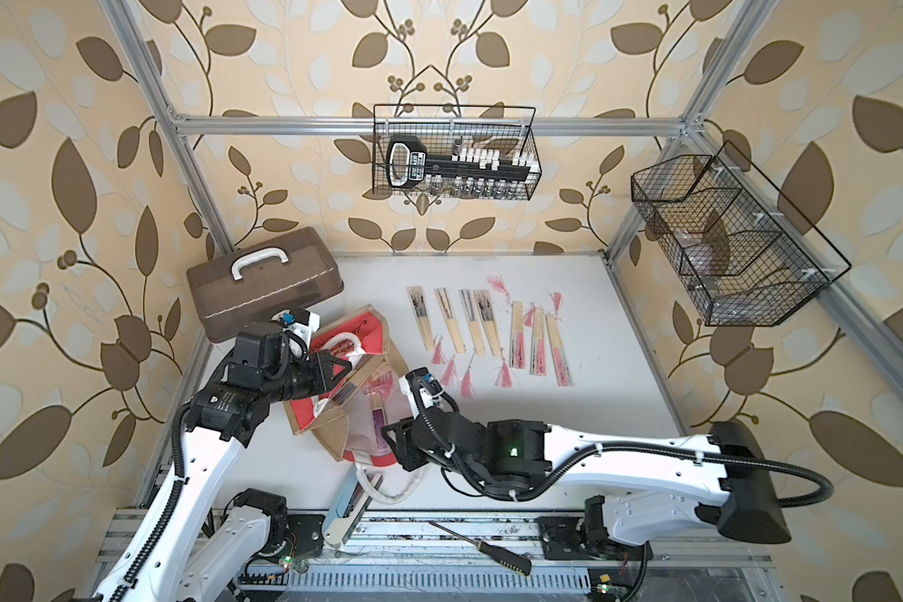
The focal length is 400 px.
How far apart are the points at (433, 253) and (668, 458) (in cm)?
90.0
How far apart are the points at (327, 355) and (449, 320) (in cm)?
50.0
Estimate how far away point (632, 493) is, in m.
0.456
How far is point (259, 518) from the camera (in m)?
0.629
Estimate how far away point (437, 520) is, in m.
0.781
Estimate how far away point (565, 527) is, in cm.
76.3
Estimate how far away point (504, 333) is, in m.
1.045
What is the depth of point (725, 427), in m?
0.432
